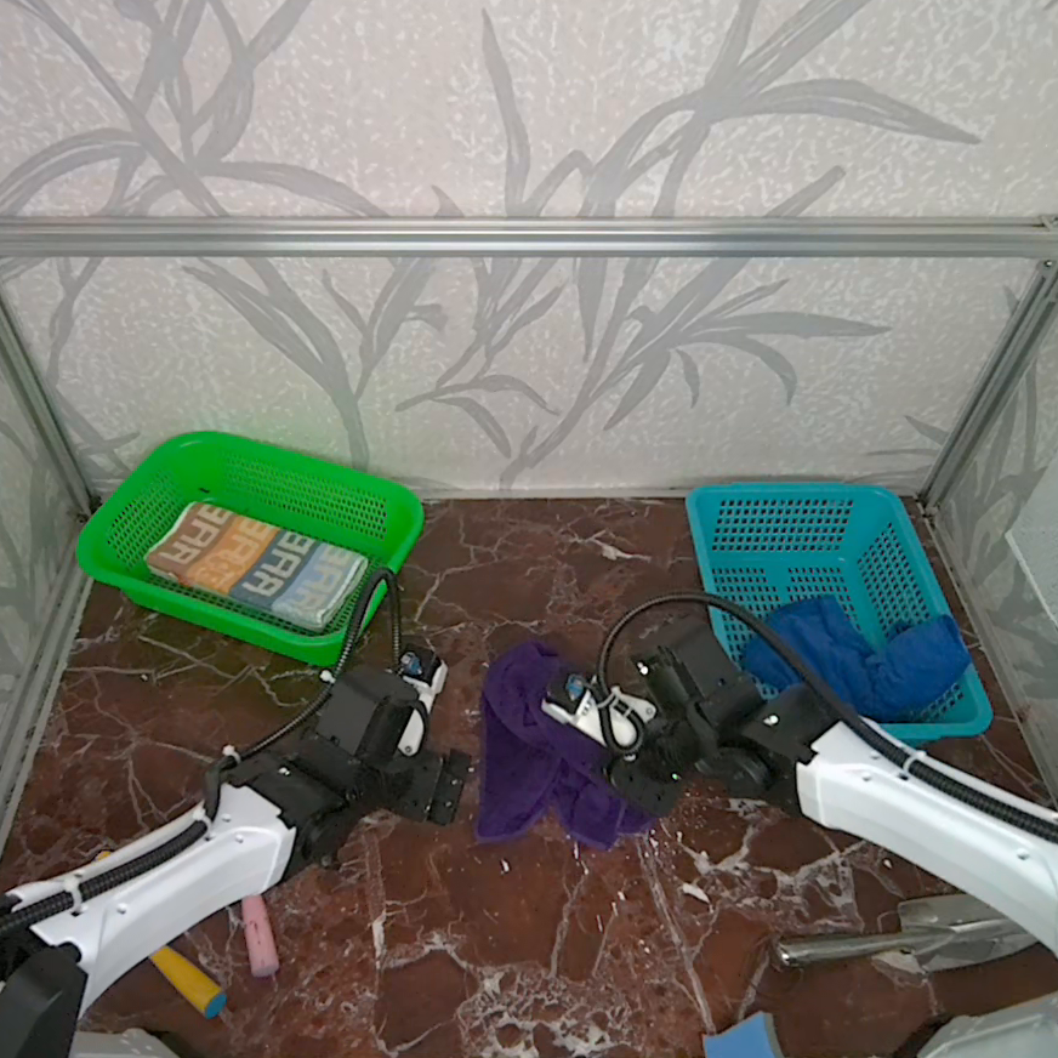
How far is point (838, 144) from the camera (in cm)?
92.1
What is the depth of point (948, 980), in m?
0.843
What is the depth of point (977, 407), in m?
1.145
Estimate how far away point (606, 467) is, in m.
1.254
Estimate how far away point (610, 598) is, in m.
1.138
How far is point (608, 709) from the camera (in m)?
0.740
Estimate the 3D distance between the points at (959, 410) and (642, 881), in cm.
76.2
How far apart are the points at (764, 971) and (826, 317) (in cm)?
73.9
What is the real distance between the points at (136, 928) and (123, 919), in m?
0.013
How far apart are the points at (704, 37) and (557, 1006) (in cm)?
91.6
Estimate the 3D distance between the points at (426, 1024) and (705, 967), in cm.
26.8
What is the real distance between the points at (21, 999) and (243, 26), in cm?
82.0
